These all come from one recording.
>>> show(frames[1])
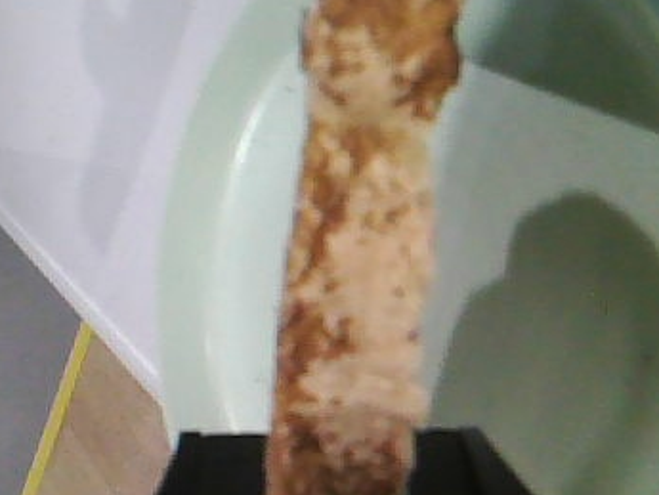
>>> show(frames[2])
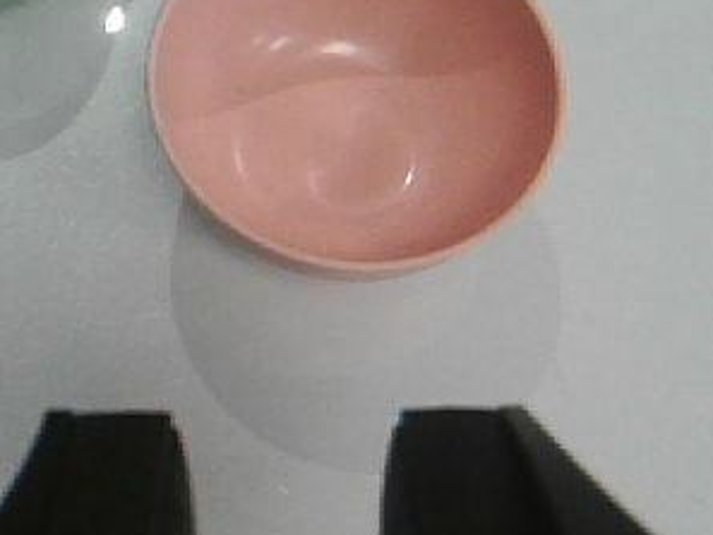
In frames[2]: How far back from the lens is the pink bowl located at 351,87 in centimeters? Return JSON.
{"result_cm": 42.3}
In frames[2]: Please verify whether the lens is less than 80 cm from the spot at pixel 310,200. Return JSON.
{"result": true}
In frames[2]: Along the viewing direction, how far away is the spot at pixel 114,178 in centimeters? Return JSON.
{"result_cm": 41.4}
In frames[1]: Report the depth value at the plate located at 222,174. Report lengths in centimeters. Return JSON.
{"result_cm": 29.8}
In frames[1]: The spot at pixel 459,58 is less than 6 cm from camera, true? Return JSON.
{"result": false}
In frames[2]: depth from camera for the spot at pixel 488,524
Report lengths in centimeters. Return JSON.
{"result_cm": 10.1}
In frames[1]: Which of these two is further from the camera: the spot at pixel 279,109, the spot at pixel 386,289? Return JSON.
{"result": "spot at pixel 279,109"}
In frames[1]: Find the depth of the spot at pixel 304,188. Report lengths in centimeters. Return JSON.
{"result_cm": 9.2}
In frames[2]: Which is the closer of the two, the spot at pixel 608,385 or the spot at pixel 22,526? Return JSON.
{"result": "spot at pixel 22,526"}
